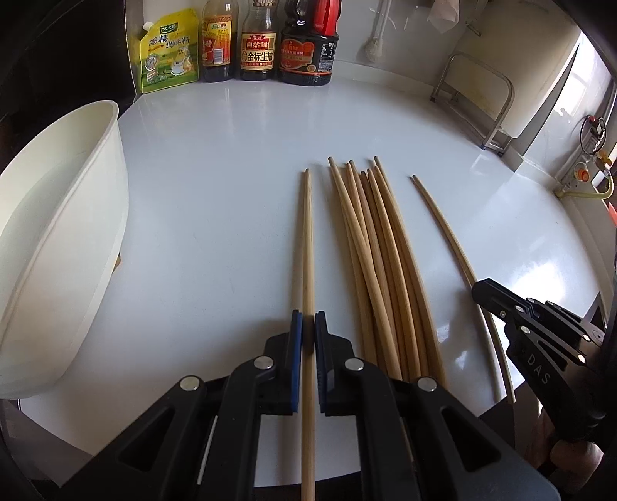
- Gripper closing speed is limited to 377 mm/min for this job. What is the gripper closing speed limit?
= 377 mm/min
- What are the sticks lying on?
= They are lying on a smooth, pale, glossy countertop.
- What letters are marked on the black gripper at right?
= The white letters DAS
- Is the white counter at (231,192) or the spot at (410,71) the nearer one?
= white counter at (231,192)
- Of the single wooden chopstick at (306,238) and the spot at (184,112), which sits deeper in the scene?
= spot at (184,112)
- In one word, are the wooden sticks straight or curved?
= Straight
